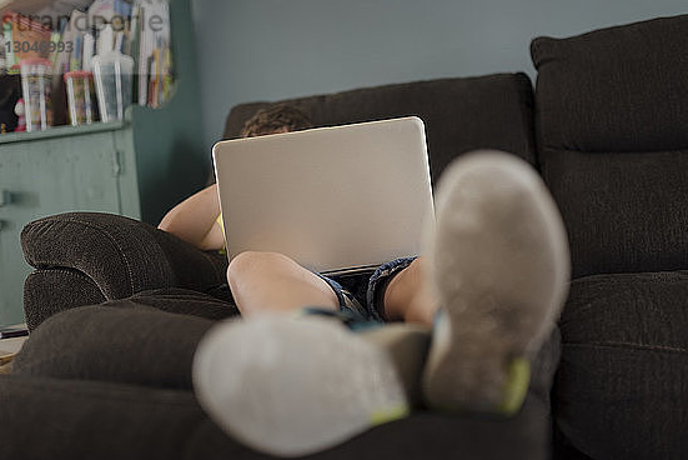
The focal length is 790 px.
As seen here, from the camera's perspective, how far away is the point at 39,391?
80 cm

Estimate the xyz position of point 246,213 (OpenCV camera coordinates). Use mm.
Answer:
(-151, -26, 1224)

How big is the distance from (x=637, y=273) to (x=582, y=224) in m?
0.17

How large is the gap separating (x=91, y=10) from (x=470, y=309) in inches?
90.6

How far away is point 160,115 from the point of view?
7.83 ft

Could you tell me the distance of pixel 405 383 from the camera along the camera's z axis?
24.5 inches

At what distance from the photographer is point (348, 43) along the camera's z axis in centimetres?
248

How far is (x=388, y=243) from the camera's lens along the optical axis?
1213 mm

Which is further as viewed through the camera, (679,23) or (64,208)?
(64,208)

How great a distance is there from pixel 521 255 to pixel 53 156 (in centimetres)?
197

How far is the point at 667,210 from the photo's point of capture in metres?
1.54

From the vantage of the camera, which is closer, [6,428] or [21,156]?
[6,428]

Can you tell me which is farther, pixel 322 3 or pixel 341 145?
pixel 322 3

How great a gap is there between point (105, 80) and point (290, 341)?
78.2 inches

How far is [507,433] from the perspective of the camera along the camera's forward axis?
0.60 m

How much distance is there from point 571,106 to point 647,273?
0.52 m

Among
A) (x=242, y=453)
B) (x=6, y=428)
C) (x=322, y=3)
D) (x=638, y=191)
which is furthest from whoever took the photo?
(x=322, y=3)

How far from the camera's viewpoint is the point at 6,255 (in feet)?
7.60

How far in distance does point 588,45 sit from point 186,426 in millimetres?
1446

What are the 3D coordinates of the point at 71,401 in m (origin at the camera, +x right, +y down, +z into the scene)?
(-0.26, 0.16, 0.75)

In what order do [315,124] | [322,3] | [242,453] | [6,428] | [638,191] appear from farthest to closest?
[322,3]
[315,124]
[638,191]
[6,428]
[242,453]

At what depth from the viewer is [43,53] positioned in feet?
8.37

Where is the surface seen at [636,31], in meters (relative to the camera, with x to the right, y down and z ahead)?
(0.66, -0.45, 1.77)
